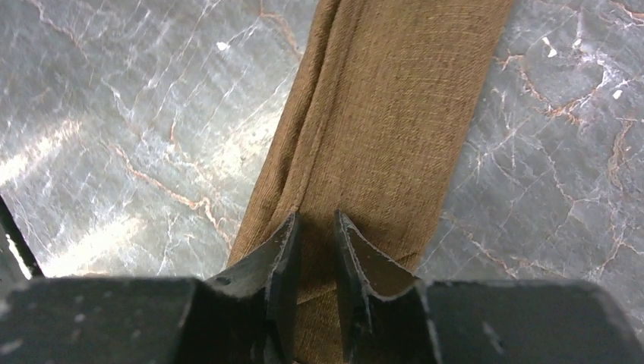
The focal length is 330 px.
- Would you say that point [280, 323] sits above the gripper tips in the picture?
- No.
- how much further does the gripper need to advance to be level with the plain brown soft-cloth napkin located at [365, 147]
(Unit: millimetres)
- 28 millimetres.
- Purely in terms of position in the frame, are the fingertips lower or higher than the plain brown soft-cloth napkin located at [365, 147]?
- Lower.
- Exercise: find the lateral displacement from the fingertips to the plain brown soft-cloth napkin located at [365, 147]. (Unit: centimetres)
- 2.3 centimetres right.
